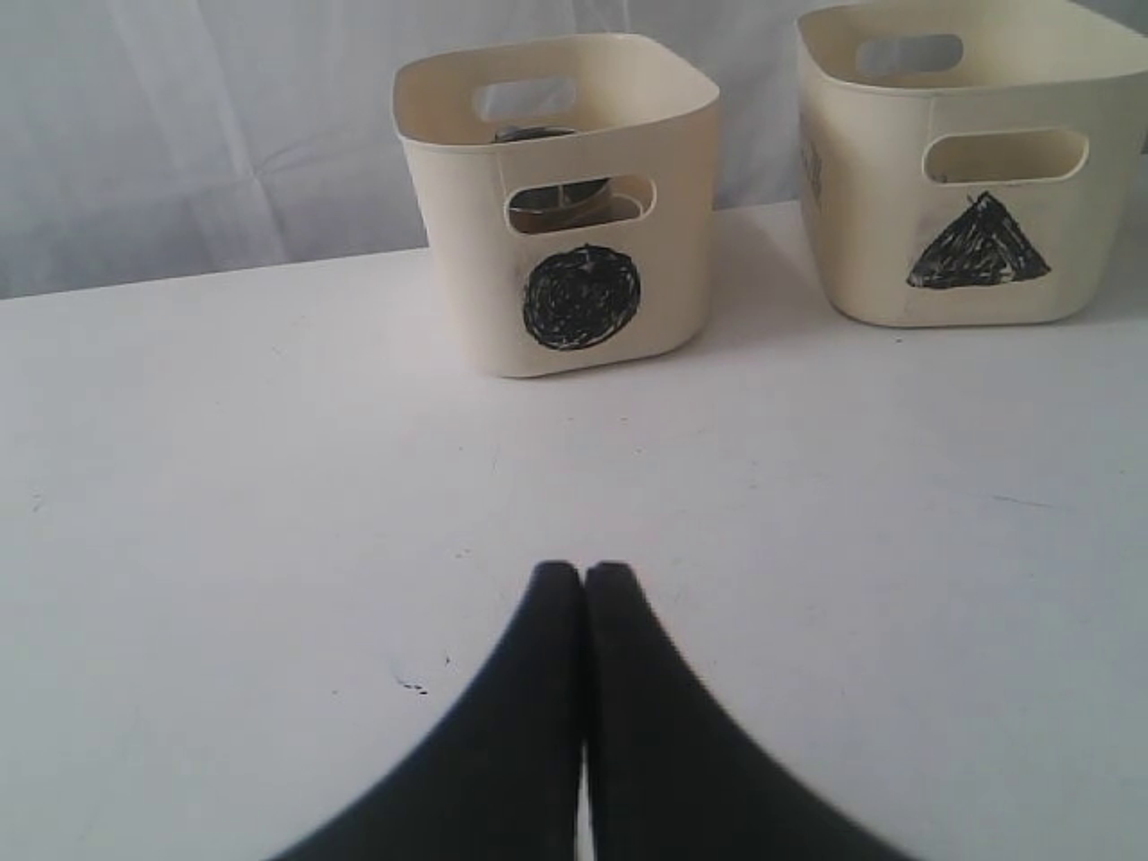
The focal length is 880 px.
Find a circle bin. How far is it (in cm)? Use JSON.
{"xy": [551, 295], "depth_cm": 48.6}
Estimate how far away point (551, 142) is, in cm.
43.4
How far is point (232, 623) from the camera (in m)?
0.376
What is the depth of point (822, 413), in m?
0.469
